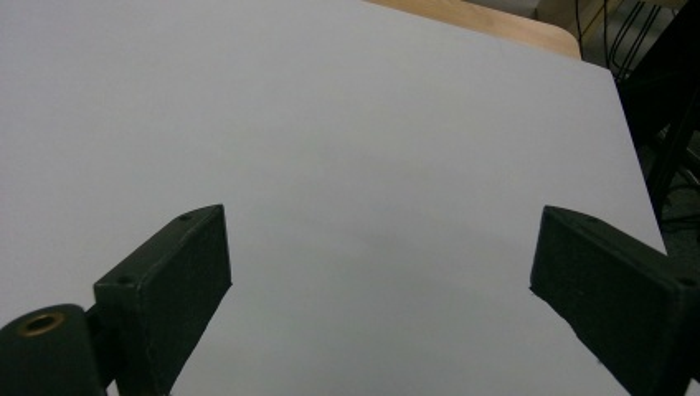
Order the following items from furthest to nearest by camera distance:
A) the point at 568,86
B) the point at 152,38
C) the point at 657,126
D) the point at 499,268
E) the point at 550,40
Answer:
the point at 657,126 → the point at 550,40 → the point at 568,86 → the point at 152,38 → the point at 499,268

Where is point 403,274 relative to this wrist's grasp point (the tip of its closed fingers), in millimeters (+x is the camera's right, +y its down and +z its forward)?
(17, 28, 60)

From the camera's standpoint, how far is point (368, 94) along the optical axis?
0.801 feet

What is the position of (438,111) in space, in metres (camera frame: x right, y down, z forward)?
(0.061, -0.060, 0.244)

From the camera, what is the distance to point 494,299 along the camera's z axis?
171mm

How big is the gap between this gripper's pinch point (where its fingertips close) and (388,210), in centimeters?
8.1

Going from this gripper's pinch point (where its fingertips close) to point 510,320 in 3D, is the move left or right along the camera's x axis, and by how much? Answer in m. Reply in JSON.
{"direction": "right", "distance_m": 0.067}

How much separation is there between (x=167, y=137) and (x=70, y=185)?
0.052m

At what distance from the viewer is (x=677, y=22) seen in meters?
0.869

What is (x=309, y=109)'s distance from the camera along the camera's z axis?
8.98 inches

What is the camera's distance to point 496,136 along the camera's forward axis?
238mm

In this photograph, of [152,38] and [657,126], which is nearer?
[152,38]

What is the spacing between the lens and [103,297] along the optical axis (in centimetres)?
6.1

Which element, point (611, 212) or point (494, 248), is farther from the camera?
point (611, 212)

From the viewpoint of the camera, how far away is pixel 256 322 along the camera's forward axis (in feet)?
0.494

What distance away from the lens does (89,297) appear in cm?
14.7

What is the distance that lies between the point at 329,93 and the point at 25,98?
17.6 centimetres

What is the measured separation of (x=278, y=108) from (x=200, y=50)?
7.8cm

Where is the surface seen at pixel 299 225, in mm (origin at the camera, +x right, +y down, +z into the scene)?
(-24, 13, 180)

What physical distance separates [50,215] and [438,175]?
198 mm

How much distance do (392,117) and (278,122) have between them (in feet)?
0.241

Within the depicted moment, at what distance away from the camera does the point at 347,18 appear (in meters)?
0.296

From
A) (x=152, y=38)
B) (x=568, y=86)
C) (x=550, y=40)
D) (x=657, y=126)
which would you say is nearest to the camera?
(x=152, y=38)

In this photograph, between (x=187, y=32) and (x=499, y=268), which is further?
(x=187, y=32)

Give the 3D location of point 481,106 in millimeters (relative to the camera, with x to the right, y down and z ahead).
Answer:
(94, -66, 254)

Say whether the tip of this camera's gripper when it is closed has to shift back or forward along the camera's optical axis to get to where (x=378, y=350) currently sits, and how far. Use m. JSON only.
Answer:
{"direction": "forward", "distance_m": 0.038}

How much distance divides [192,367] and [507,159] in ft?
0.674
